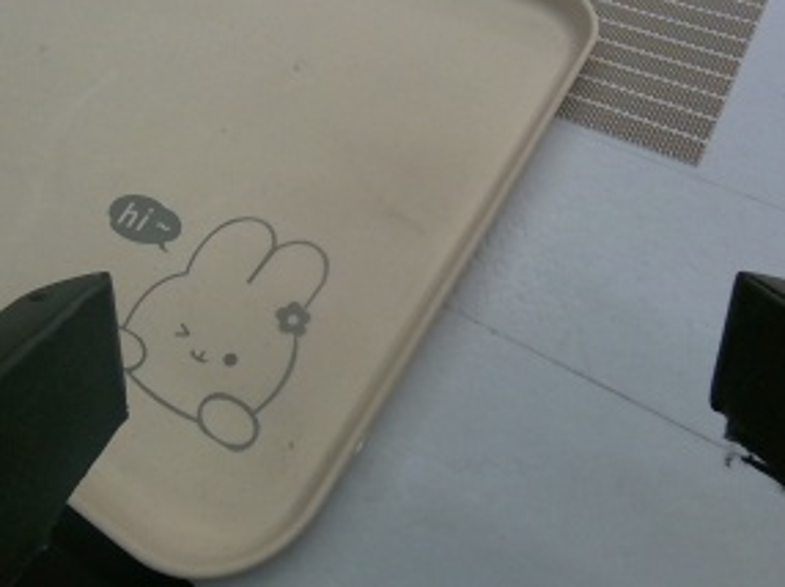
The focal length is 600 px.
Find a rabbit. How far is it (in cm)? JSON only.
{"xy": [215, 327], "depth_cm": 19.9}
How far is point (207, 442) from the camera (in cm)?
17.9
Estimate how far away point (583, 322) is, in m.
0.192
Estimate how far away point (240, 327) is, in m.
0.198
